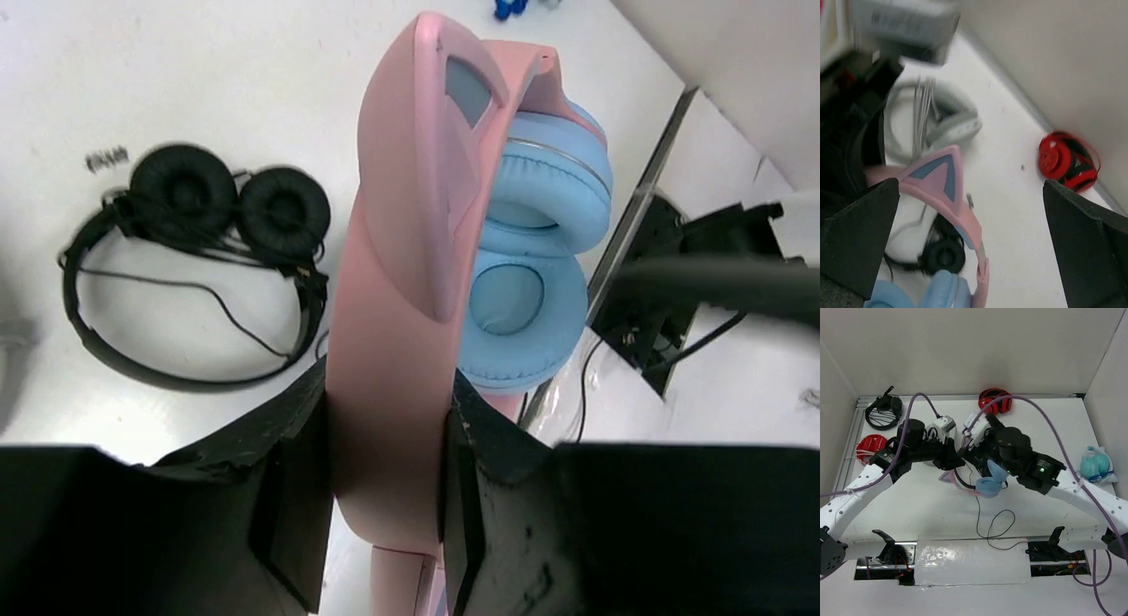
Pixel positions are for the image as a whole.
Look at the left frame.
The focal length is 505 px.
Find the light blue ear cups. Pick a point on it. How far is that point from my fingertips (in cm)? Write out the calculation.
Where the fingertips would meet: pixel (389, 368), depth: about 14.9 cm
Light blue ear cups: pixel (538, 244), depth: about 22.0 cm
Ahead = object depth - fingertip depth = 22.0 - 14.9 = 7.1 cm
Right of the fingertips: about 6.2 cm
Down from the fingertips: about -4.6 cm
Straight-line distance = sqrt(ahead^2 + right^2 + down^2) = sqrt(7.1^2 + 6.2^2 + (-4.6)^2) = 10.5 cm
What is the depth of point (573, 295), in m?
0.23
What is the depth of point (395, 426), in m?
0.11
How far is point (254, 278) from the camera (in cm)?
37.8
